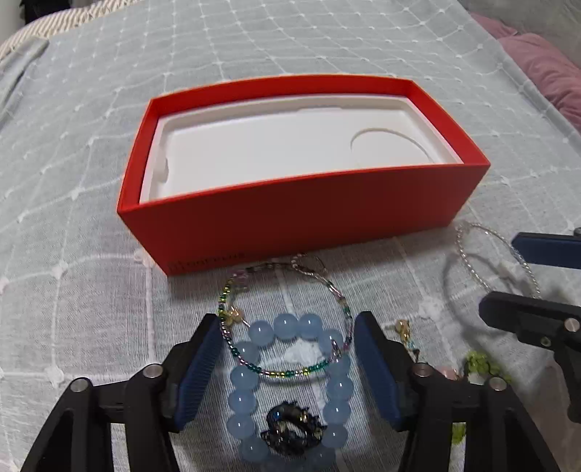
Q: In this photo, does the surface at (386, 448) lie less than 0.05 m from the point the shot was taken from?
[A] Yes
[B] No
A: [B]
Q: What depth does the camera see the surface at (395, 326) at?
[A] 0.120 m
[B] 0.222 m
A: [A]
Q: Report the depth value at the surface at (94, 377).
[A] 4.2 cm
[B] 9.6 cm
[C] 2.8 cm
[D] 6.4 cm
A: [B]
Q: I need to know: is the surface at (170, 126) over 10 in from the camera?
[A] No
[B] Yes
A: [A]
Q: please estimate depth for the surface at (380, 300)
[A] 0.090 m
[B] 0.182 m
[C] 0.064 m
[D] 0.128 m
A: [D]
